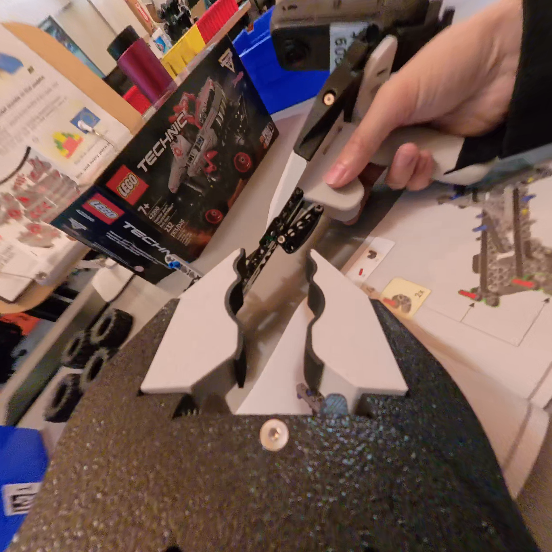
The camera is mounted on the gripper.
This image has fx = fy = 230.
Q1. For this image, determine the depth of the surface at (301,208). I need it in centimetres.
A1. 17.3

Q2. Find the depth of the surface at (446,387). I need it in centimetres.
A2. 6.4

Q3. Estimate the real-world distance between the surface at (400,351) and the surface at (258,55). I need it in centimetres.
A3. 48.2

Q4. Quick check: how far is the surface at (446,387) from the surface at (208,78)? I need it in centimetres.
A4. 38.5

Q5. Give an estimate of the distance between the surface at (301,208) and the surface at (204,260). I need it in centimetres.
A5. 19.1

